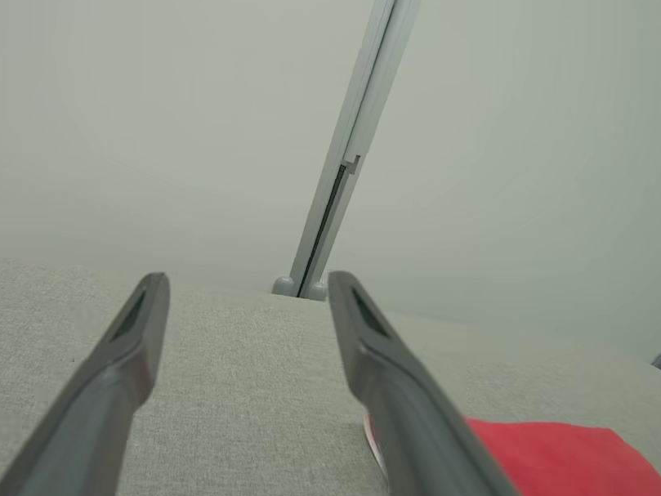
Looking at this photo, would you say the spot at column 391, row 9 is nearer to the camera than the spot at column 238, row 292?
Nope.
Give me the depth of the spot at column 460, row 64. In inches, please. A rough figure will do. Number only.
29
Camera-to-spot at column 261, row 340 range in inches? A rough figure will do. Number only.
14
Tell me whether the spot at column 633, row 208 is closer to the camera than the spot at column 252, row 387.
Nope.
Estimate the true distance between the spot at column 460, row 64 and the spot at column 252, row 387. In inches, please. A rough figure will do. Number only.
26
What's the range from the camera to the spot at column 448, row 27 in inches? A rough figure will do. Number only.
27
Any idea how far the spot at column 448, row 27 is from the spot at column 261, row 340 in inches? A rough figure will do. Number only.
24
